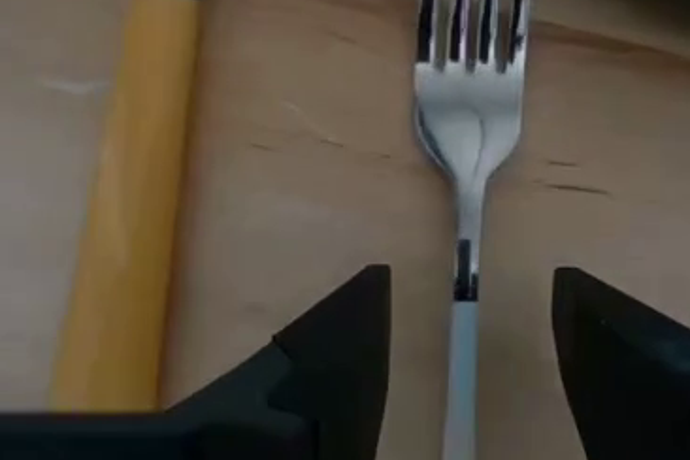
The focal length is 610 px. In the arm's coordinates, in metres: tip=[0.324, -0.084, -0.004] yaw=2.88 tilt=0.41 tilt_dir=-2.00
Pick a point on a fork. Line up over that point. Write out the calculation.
Fork: at (466, 76)
Where the gripper would land: (478, 297)
Error right in the picture ≈ -0.003 m
Error up in the picture ≈ 0.041 m
Picture right, in the arm's axes = (cos(yaw), sin(yaw)) = (cos(2.88), sin(2.88)) = (-0.966, 0.259)
Picture up, in the arm's axes = (-sin(yaw), cos(yaw)) = (-0.259, -0.966)
Move = error right × picture right + error up × picture up = -0.003 × (-0.966, 0.259) + 0.041 × (-0.259, -0.966) = (-0.008, -0.040) m
New position = tip + move = (0.324, -0.084) + (-0.008, -0.040) = (0.316, -0.124) m
Distance to move = √((-0.008)² + (-0.040)²) = 0.041 m
Lined up before moving (within 0.02 m)? 0.041 ≥ 0.02, so no
